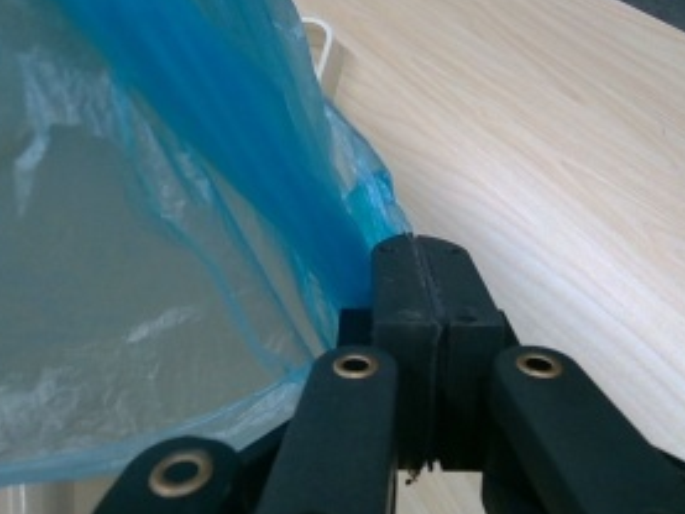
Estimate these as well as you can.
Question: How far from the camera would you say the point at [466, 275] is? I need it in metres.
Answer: I'd say 0.100 metres.

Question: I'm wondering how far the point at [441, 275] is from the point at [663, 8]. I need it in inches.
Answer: About 63.0 inches.

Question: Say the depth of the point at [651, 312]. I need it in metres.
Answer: The depth is 0.312 metres.

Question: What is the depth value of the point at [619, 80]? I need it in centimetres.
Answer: About 41.4 centimetres.

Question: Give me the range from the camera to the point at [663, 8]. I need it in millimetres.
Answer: 1321 millimetres.

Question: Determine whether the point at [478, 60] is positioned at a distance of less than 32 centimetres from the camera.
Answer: No.

